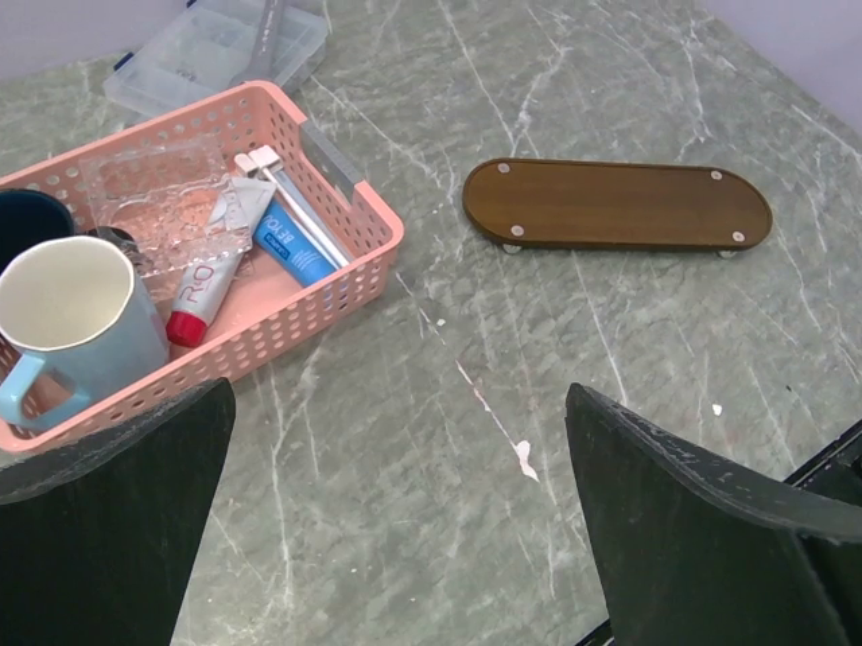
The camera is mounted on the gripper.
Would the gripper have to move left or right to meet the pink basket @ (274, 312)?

Left

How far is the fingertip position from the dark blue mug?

406 mm

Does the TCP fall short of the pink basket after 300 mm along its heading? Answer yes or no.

No

